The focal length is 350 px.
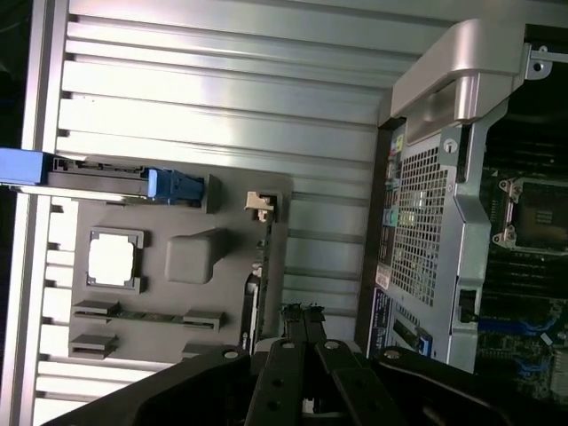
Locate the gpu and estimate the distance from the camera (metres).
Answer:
(264, 257), 0.284 metres

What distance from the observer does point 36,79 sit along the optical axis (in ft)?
1.18

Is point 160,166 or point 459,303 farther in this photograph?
point 160,166

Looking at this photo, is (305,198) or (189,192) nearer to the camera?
(189,192)

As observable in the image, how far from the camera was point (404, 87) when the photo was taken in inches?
11.25

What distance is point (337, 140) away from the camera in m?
0.37

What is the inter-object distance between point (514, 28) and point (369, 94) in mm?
172

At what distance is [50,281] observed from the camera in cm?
37.1

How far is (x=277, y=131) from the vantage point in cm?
36.5

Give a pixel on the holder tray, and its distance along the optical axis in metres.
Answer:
(191, 257), 0.223 metres

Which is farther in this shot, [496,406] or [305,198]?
[305,198]

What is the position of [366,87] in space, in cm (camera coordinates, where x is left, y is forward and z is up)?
(-8.7, 36.4, 13.6)

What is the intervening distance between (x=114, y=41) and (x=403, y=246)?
35.4 cm

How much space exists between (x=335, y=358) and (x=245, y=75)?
1.075 feet

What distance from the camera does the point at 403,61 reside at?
1.192 feet

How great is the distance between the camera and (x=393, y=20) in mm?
362

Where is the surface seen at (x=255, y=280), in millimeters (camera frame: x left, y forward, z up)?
(24, 302, -55)

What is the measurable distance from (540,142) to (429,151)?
178 mm

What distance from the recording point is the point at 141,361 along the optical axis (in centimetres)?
37.0
